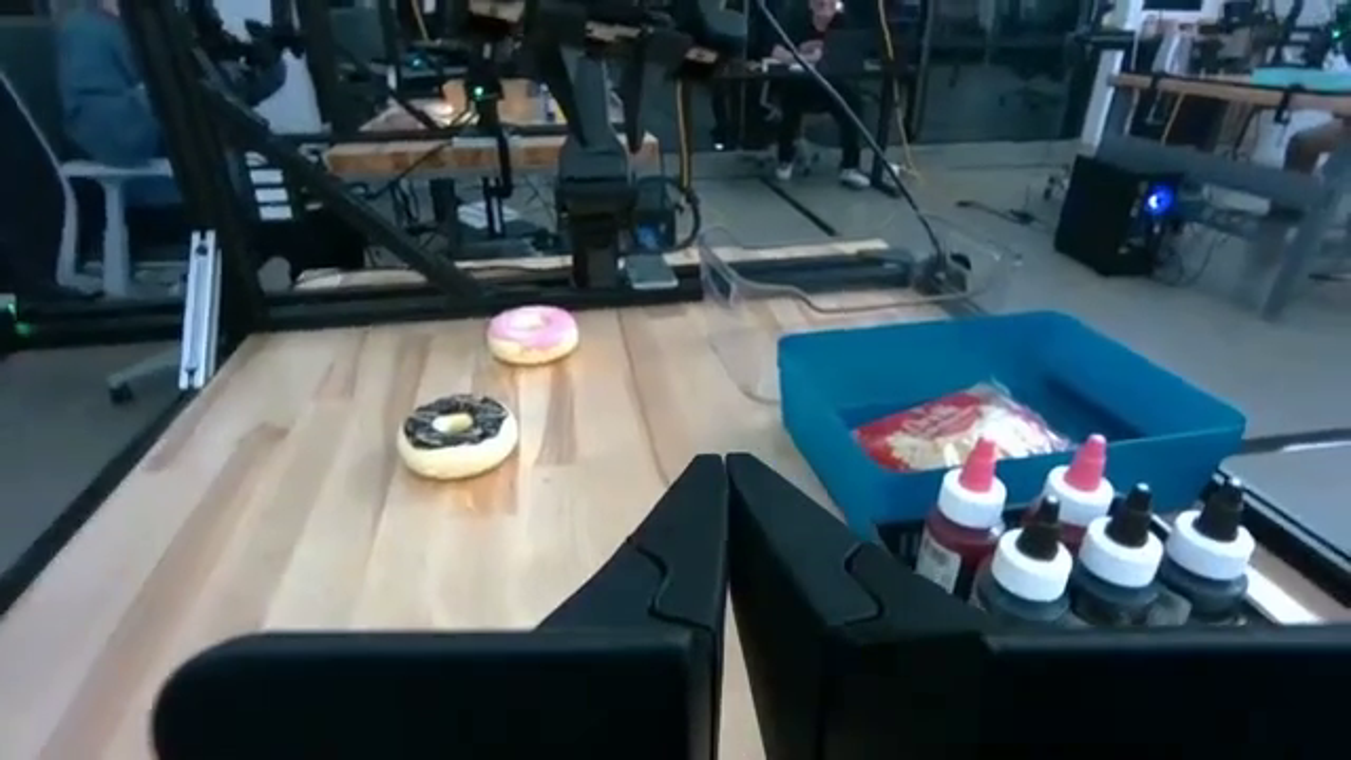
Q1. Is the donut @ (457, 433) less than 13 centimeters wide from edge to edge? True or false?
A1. True

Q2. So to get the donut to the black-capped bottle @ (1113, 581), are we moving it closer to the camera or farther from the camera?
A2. Closer

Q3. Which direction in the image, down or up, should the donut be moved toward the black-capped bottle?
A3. Down

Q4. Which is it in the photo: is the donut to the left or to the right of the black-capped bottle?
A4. Left

